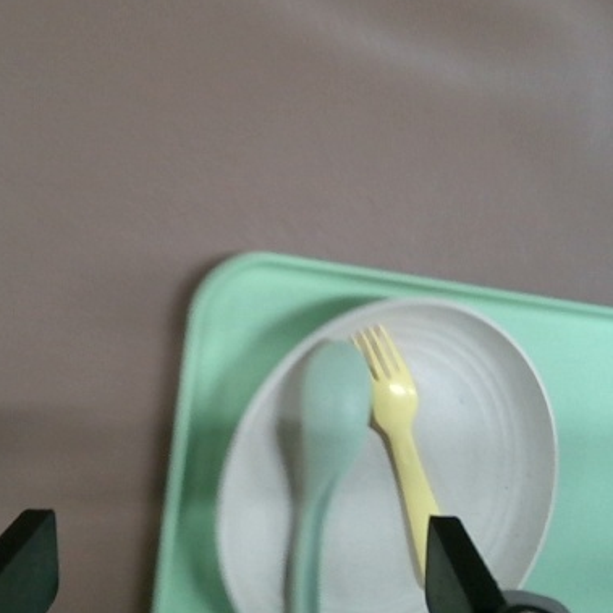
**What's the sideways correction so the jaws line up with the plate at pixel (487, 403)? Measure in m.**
My estimate is 0.119 metres right.

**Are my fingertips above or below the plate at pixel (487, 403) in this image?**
In the image, the fingertips are below the plate at pixel (487, 403).

